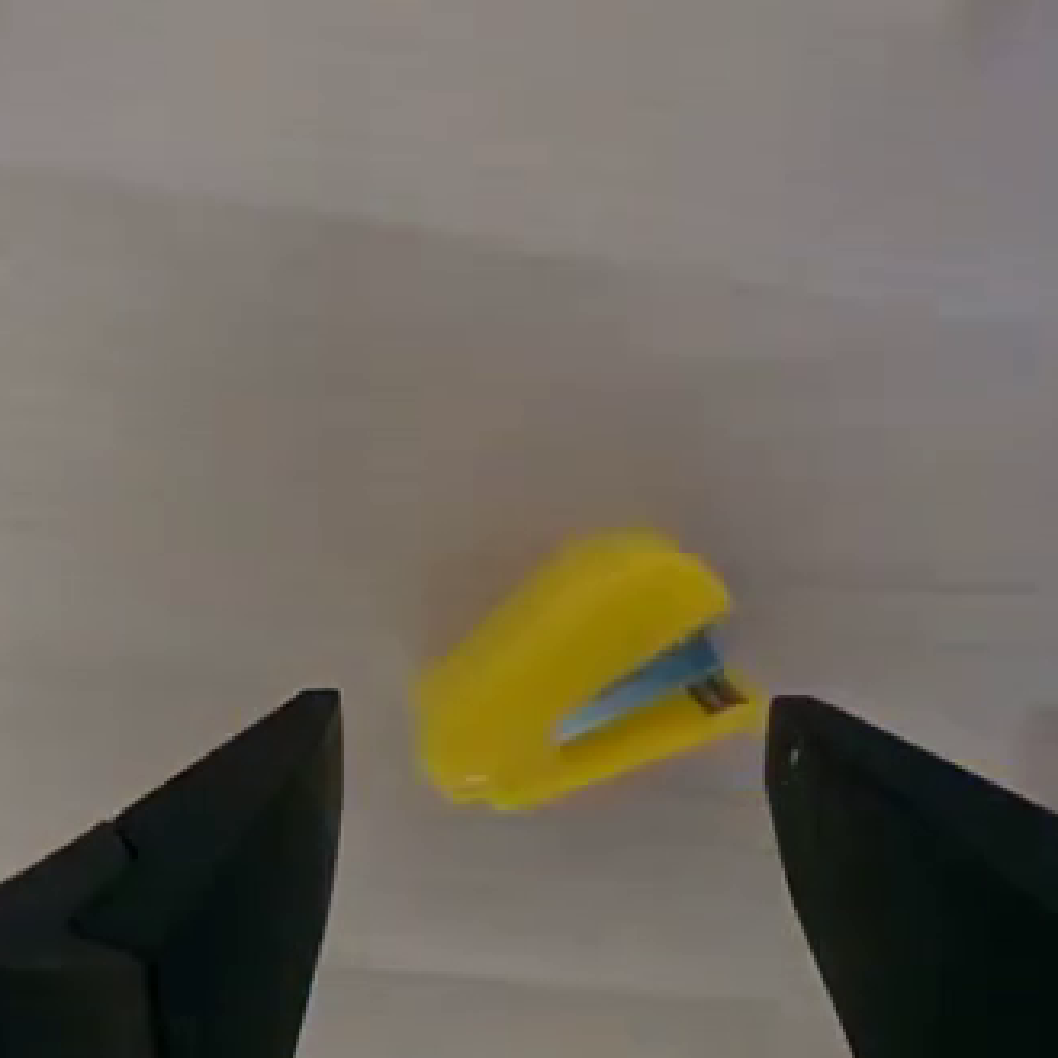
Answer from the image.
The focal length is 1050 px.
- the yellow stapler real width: 2.6 cm
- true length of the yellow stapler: 3.8 cm
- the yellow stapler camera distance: 11.8 cm
